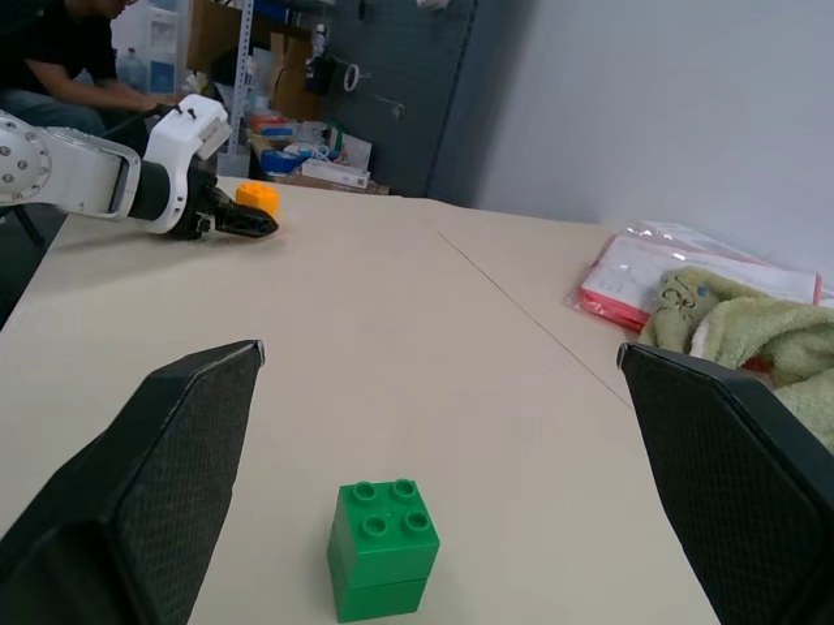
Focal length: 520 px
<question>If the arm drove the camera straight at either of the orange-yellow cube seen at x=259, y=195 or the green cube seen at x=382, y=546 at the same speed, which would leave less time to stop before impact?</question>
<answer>the green cube</answer>
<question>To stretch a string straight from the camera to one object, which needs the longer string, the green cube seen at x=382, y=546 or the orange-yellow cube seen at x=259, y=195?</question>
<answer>the orange-yellow cube</answer>
